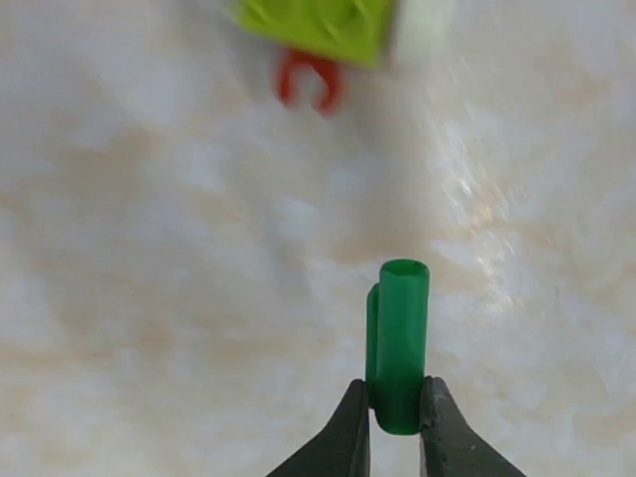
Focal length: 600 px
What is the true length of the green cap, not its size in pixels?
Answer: approximately 4.2 centimeters
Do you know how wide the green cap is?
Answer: approximately 1.4 centimeters
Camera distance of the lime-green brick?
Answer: approximately 12.6 centimeters
